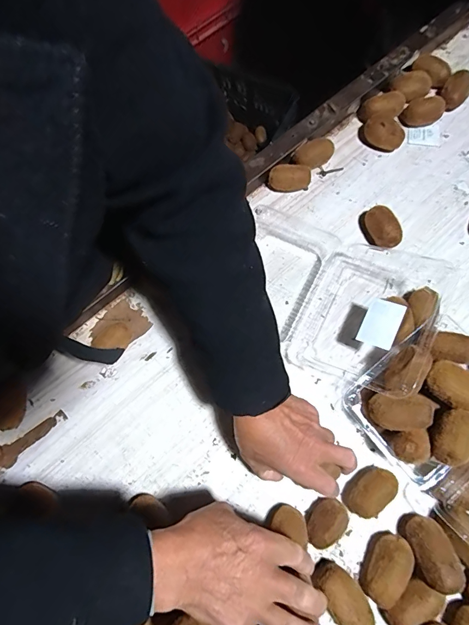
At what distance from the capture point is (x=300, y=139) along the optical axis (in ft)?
1.955

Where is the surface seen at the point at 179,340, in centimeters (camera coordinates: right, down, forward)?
(-7.6, 3.8, 52.5)

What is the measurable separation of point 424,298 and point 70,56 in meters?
0.463

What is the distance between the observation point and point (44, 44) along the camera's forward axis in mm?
166

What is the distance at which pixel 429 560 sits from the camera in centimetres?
40.1

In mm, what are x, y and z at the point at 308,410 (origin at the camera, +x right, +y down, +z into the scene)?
(82, 109, 422)

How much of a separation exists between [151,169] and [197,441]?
339mm

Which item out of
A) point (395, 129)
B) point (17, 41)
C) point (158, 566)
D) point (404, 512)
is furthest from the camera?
point (395, 129)

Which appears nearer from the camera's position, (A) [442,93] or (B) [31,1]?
(B) [31,1]

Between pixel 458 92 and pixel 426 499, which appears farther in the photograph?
pixel 458 92

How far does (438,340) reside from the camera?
1.493 feet

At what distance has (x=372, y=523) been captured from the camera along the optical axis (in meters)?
0.457

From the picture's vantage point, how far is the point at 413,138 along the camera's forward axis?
0.628m

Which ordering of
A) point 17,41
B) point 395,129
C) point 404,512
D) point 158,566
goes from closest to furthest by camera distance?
1. point 17,41
2. point 158,566
3. point 404,512
4. point 395,129

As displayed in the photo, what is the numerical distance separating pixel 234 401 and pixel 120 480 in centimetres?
21.2

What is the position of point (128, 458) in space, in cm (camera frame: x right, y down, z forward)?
(-13.6, 18.8, 48.7)

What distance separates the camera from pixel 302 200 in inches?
23.08

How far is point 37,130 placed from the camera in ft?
0.597

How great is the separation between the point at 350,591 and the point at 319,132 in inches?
24.47

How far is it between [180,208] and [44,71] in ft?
0.489

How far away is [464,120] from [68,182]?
27.49 inches

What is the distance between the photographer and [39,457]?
0.493m

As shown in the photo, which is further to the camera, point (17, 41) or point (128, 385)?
point (128, 385)
